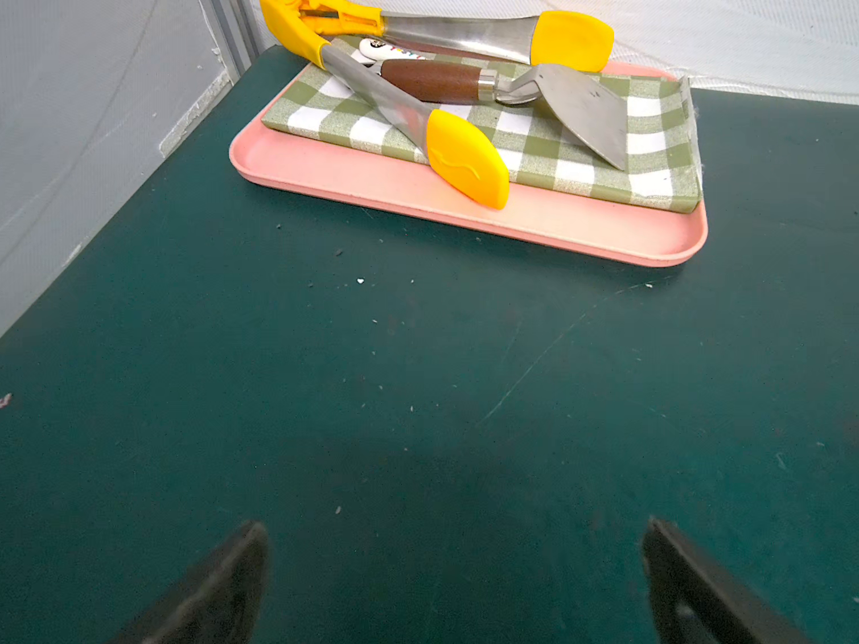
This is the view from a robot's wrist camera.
Q: How far are the tips of the gripper jaws from the pink tray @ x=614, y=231?
A: 191 mm.
